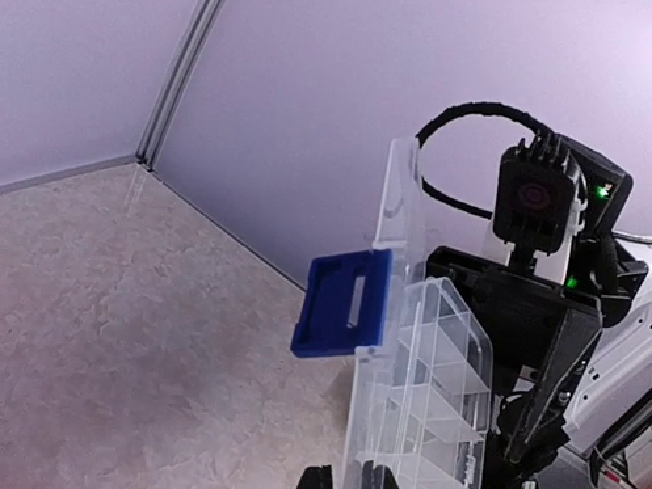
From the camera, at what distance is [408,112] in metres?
0.669

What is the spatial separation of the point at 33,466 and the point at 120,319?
0.211 meters

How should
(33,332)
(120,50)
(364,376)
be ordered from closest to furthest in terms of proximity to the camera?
(364,376) → (33,332) → (120,50)

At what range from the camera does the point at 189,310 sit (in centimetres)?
55.9

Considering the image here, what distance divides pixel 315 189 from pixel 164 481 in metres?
0.517

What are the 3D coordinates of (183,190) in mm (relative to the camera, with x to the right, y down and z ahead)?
(-276, -104, 863)

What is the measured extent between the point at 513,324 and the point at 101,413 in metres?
0.365

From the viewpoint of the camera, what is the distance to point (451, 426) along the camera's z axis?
6.12 inches

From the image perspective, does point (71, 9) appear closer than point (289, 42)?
Yes

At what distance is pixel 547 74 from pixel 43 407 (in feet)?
2.387

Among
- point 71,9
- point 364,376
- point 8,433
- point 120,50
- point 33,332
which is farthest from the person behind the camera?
point 120,50

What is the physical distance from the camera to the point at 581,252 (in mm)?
276

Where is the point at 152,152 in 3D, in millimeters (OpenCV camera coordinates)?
(-339, -180, 854)

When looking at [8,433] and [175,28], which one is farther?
[175,28]

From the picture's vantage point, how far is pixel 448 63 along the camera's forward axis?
24.70 inches

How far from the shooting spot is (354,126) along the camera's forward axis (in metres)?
0.707

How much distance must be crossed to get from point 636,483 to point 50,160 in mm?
1192

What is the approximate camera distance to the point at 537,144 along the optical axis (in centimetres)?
18.5

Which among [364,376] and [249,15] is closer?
[364,376]

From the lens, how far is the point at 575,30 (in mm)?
543

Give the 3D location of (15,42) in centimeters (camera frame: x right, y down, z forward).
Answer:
(-39.0, -25.4, 45.2)

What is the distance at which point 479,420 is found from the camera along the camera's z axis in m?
0.170

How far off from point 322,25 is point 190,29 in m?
0.239
